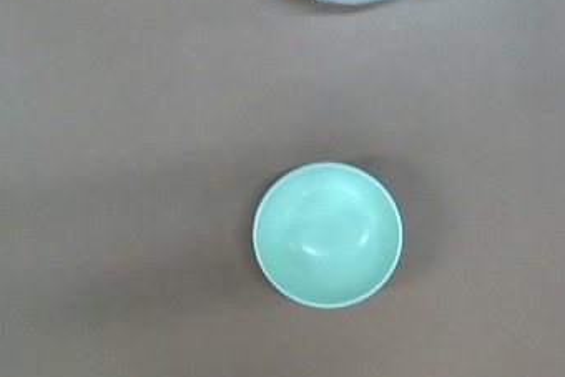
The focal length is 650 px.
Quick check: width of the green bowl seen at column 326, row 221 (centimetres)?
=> Somewhere near 13.8 centimetres.
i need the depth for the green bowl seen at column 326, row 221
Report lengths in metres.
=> Close to 0.616 metres.
